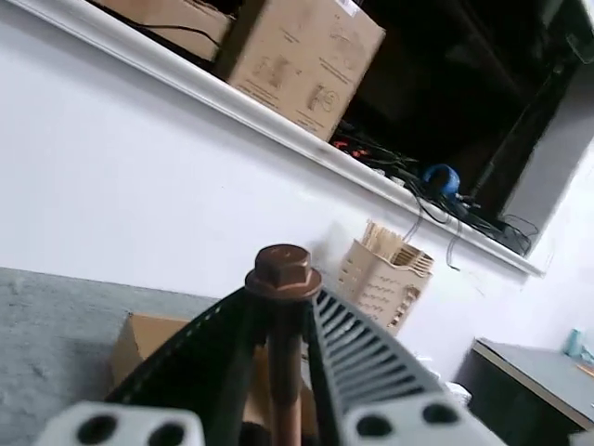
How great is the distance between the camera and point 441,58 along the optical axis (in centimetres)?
85.5

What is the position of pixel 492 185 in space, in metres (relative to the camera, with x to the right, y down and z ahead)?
(0.499, -0.101, 1.071)

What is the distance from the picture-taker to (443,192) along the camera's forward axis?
877 millimetres

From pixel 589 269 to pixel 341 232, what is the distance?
4.023ft

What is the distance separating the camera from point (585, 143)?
105.9cm

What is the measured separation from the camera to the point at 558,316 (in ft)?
4.74

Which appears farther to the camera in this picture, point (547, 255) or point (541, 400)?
point (547, 255)

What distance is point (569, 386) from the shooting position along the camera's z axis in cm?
106.9

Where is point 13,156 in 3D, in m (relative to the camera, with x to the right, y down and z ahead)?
(-0.266, -0.064, 0.393)

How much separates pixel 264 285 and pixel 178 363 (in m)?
0.03

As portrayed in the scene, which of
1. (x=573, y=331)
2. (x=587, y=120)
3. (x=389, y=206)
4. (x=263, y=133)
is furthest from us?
(x=573, y=331)

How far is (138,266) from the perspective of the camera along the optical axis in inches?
20.13

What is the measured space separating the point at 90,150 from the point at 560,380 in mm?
1224

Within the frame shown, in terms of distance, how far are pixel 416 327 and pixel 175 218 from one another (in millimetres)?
616

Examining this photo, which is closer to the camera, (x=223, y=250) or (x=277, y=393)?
(x=277, y=393)

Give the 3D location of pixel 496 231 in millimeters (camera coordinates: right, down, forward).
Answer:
(476, 16, 1003)

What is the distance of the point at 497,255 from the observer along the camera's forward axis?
3.292 ft

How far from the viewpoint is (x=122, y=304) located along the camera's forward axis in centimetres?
46.6

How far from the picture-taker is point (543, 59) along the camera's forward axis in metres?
0.98

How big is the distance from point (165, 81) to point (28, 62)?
0.398 feet

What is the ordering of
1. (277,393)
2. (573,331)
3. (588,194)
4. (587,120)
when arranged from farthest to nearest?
(573,331)
(588,194)
(587,120)
(277,393)

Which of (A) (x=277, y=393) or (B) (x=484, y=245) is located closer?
(A) (x=277, y=393)

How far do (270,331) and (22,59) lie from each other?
0.39 meters
